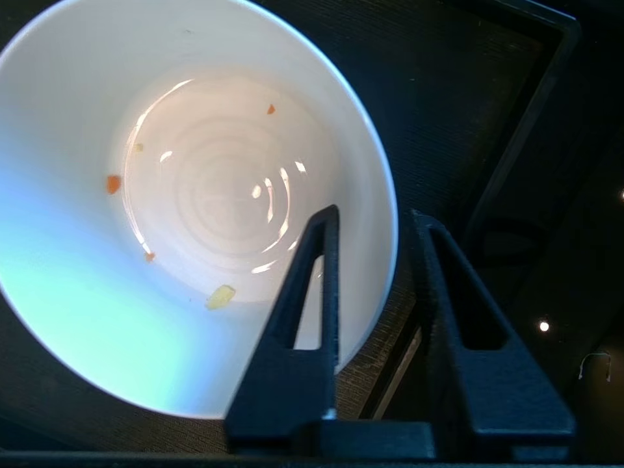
Depth to the surface at (x=86, y=362), please. Roughly is fine. -> 137 mm
Please report the distance between the lens and the surface at (x=123, y=246). Roughly is fine. -> 163 mm
what is distance of the surface at (x=183, y=134) to the camera
Roughly is fine. -> 164 mm
How far does the surface at (x=125, y=280) lie from the point of view of this shot? Roughly is fine. -> 160 mm
what depth is the surface at (x=157, y=67) at
Roughly is fine. -> 143 mm
What's the distance to the surface at (x=360, y=43) from the camera position? Roughly is fine. -> 149 mm
How far does the camera sit from the surface at (x=468, y=229)? Roughly is fine. -> 154 mm
